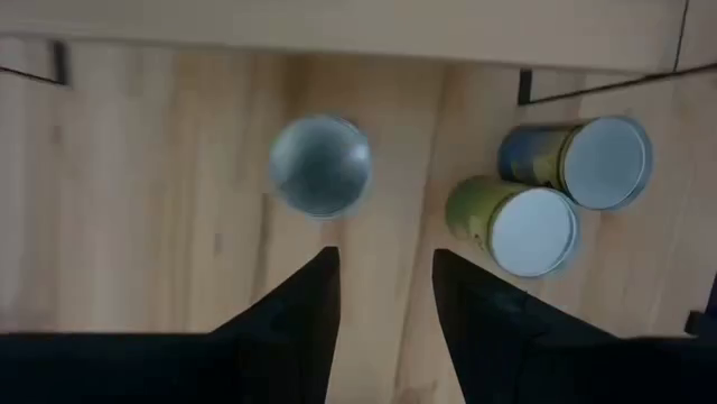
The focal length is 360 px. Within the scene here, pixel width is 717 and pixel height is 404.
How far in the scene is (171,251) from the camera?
0.324 meters

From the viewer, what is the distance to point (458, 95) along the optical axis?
1.079 ft

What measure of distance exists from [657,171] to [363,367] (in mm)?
353

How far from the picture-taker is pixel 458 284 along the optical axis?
86mm

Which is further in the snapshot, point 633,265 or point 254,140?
point 633,265

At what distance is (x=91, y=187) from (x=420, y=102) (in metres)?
0.297

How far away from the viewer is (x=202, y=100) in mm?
308

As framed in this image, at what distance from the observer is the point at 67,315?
323mm

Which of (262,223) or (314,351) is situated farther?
(262,223)

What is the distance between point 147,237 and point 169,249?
2.2 centimetres

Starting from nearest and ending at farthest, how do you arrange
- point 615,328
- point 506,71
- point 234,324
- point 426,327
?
point 234,324, point 506,71, point 426,327, point 615,328

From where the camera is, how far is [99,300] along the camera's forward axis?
32.3cm

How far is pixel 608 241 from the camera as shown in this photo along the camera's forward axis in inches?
14.45

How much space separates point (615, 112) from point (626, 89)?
0.023 m

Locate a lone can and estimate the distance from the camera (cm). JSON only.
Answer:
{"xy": [322, 164], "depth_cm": 23.6}

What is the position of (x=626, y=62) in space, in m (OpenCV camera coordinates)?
(0.141, -0.076, 0.190)

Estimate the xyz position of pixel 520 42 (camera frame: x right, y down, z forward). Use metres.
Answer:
(0.081, -0.083, 0.183)

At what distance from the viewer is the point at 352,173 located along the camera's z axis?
9.38 inches
